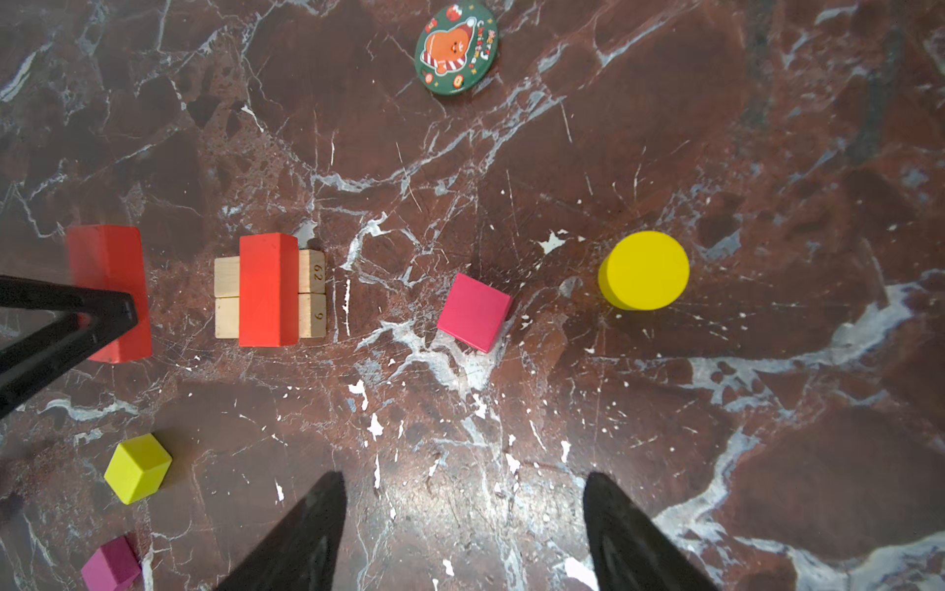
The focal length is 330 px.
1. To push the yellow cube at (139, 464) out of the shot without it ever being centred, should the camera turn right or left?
right
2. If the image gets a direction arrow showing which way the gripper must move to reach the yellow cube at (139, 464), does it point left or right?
left
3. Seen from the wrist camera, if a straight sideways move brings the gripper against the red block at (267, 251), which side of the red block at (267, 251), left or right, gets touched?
right
